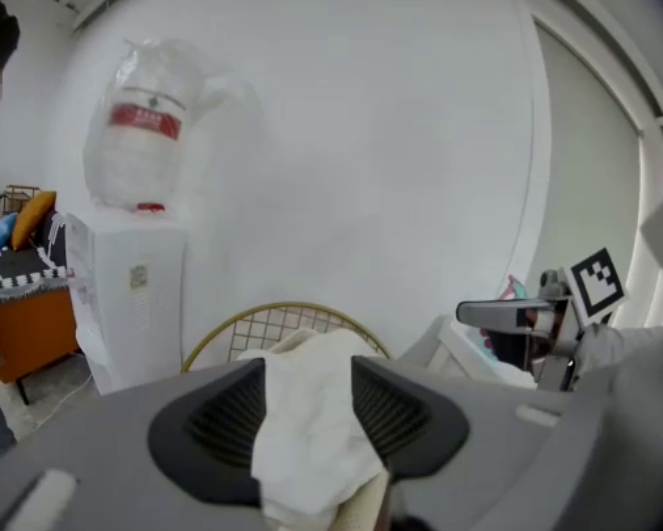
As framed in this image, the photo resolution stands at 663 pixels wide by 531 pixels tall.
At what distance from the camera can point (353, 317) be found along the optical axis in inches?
20.48

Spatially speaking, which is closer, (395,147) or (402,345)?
(395,147)

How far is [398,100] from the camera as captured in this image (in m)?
0.418

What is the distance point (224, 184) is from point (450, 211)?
61.0 cm

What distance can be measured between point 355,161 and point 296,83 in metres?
0.292

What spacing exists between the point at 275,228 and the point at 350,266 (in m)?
0.218

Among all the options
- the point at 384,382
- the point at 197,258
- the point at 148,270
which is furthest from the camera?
the point at 197,258

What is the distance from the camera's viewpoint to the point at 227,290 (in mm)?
533

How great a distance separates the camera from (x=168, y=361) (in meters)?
0.527

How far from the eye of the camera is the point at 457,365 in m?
0.400

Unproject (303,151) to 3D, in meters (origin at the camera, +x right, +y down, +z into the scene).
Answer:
(-0.067, -0.293, 0.458)

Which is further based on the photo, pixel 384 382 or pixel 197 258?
pixel 197 258

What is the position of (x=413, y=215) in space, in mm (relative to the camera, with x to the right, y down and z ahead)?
(205, -123, 471)

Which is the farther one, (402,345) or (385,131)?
(402,345)

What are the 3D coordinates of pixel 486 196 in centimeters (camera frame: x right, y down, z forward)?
(41.9, -18.1, 44.7)

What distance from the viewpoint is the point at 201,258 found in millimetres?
523

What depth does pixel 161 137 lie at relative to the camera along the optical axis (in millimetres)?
334

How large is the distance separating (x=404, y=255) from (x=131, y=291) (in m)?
0.706

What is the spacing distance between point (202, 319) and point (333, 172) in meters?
0.606

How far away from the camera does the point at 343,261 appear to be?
500 millimetres

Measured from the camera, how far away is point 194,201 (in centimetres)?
49.4

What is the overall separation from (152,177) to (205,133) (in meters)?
0.214

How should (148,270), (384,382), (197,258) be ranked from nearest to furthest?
(384,382), (148,270), (197,258)
